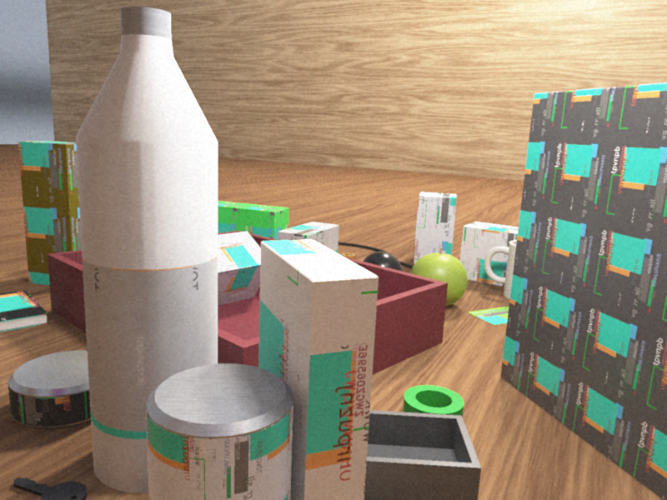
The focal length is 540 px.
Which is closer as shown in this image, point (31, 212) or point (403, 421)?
point (403, 421)

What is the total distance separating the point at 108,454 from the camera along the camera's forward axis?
0.364 metres

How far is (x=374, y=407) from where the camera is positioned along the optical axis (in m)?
0.495

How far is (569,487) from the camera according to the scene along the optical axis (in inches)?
15.46

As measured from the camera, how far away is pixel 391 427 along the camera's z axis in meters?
0.426

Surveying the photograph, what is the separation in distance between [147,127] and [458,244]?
1.023 meters

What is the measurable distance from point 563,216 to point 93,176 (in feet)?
1.226

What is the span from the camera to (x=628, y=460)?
41.1 centimetres

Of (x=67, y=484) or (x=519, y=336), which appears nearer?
(x=67, y=484)

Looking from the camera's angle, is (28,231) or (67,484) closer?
(67,484)

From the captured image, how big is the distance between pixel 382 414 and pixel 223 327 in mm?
299

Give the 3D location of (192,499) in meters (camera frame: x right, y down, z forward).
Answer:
(-0.066, 0.116, 0.253)

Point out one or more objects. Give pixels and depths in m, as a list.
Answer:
- bottle (144, 241): 0.330 m
- box (320, 361): 0.271 m
- tray (420, 445): 0.428 m

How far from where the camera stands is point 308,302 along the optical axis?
0.267 meters

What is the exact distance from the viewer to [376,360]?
56.0 cm

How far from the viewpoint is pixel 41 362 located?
474mm

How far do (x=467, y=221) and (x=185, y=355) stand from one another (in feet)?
4.475

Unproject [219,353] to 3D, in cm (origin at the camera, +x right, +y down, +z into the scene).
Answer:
(-9.4, 8.5, 44.8)
